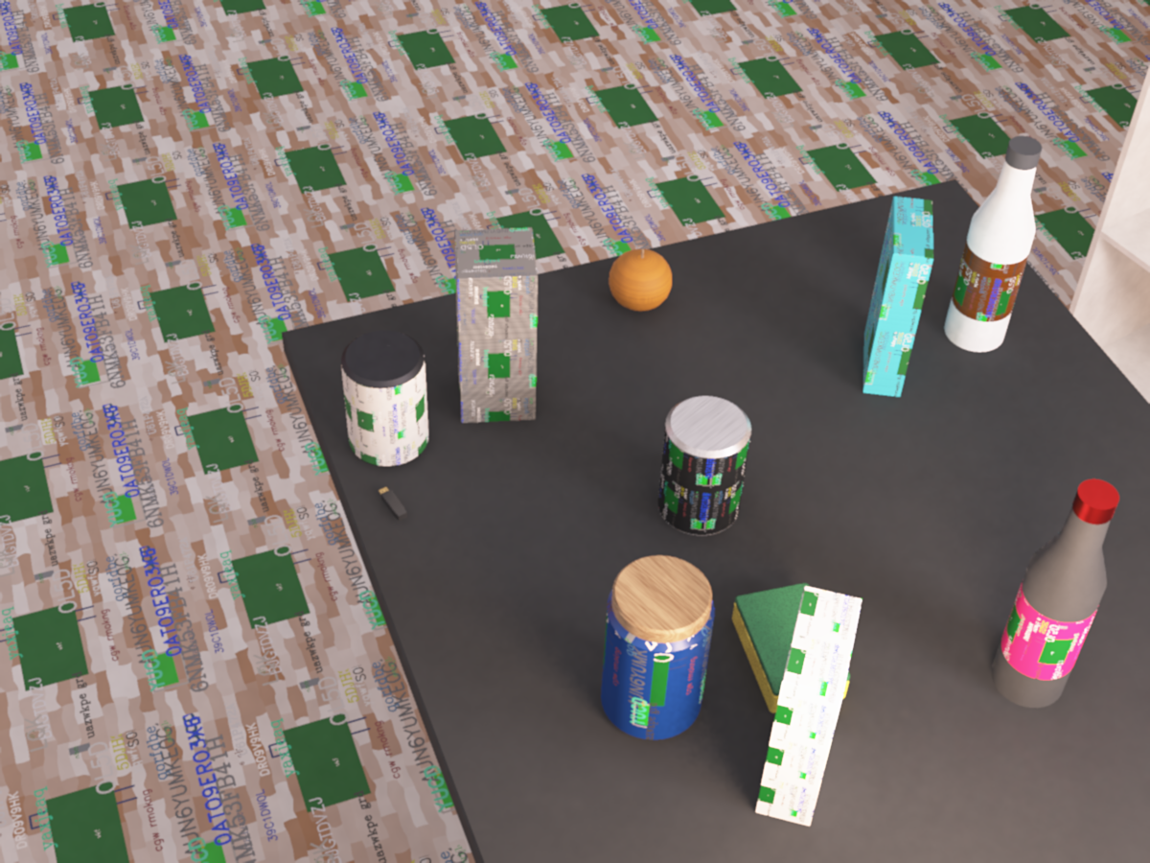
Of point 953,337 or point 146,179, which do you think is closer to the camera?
point 953,337

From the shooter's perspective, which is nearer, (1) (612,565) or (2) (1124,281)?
(1) (612,565)

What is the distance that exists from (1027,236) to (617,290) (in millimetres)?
399

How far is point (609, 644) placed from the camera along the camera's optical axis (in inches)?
50.08

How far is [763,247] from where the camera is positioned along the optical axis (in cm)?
175.7

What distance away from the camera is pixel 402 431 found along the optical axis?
4.890ft

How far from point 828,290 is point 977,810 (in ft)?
2.019

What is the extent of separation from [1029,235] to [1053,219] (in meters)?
1.312

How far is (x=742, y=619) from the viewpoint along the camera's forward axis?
54.31 inches

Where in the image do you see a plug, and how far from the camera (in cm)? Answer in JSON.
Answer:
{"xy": [393, 503], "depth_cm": 148.0}

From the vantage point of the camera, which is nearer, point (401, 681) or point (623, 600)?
point (623, 600)

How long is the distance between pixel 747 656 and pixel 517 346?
35.0 centimetres

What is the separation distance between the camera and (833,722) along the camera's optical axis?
3.848ft

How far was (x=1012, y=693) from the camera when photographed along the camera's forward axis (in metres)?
1.355

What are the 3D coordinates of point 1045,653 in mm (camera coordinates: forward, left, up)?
(1305, -372, -176)

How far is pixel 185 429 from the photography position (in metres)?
2.403

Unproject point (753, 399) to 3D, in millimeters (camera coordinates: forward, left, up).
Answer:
(1598, -173, 31)

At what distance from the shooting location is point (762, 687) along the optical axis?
1355 millimetres
